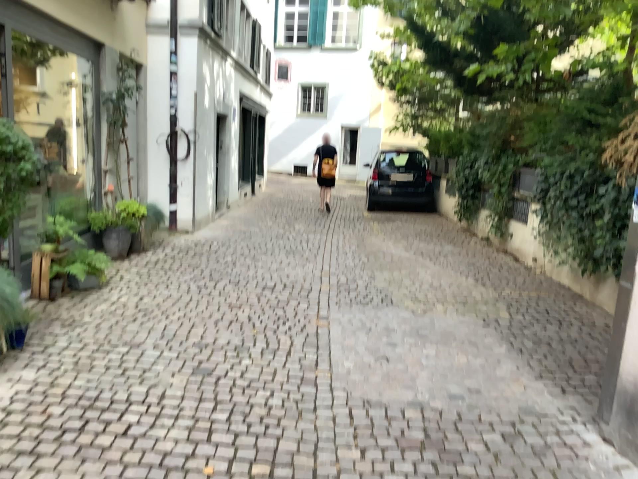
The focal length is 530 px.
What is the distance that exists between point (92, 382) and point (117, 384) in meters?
0.14

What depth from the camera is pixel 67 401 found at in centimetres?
278

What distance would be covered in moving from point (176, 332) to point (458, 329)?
7.44 feet

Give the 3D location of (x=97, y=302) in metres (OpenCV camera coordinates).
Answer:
(-1.82, 0.52, 4.45)

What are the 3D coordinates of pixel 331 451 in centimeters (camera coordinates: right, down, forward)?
(8, 101, 252)

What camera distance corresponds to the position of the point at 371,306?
193 inches

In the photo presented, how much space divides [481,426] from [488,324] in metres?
1.87

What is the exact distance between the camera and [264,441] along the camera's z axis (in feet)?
8.44

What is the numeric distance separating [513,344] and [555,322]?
0.92m

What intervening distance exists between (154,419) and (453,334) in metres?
2.51

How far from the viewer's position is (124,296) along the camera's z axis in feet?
15.2

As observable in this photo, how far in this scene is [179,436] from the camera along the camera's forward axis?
2.55 metres

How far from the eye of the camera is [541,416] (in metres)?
2.94

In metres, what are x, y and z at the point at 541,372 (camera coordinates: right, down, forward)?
(1.54, 0.89, 3.58)

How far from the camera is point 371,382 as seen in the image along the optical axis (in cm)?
332

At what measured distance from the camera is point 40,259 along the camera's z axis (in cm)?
433

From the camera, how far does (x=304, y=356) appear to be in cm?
365
